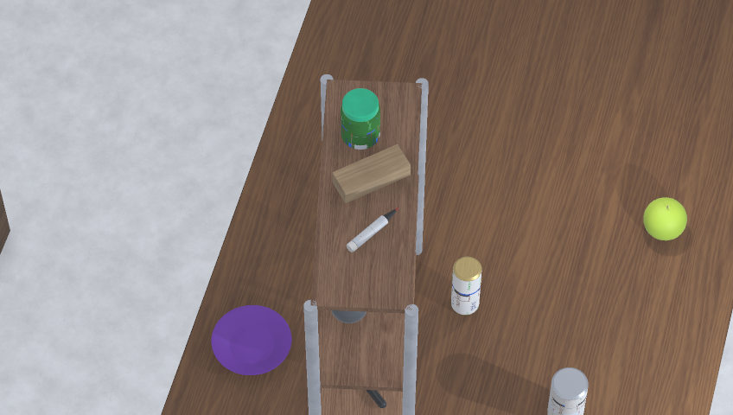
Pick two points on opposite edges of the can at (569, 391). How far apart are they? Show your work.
True size ≈ 6.3 cm
Endpoints: (551, 389), (586, 394)
Size in pixels = √((586 − 551)² + (394 − 389)²) = 35 px
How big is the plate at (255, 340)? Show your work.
True size ≈ 14.7 cm
Endpoints: (212, 340), (290, 340)
Size in pixels = 290 − 212 = 78 px
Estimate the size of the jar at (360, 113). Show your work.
True size ≈ 10.6 cm
Endpoints: (360, 88), (360, 149)
Size in pixels = 149 − 88 = 61 px
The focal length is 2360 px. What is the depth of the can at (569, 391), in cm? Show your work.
Distance from the camera = focal length × true size ÷ size in pixels = 2360 × 6.3 ÷ 35 = 424.8 cm
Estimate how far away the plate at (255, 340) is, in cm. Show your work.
Distance from the camera = focal length × true size ÷ size in pixels = 2360 × 14.7 ÷ 78 = 444.8 cm
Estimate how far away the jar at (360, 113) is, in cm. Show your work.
Distance from the camera = focal length × true size ÷ size in pixels = 2360 × 10.6 ÷ 61 = 410.1 cm
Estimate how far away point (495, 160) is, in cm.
462.6
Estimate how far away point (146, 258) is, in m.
5.506
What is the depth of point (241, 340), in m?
4.406
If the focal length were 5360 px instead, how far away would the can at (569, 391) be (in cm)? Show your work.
Distance from the camera = focal length × true size ÷ size in pixels = 5360 × 6.3 ÷ 35 = 964.8 cm
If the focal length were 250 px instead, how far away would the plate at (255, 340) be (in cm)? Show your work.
Distance from the camera = focal length × true size ÷ size in pixels = 250 × 14.7 ÷ 78 = 47.1 cm
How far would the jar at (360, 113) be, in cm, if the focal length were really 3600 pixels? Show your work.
Distance from the camera = focal length × true size ÷ size in pixels = 3600 × 10.6 ÷ 61 = 625.6 cm
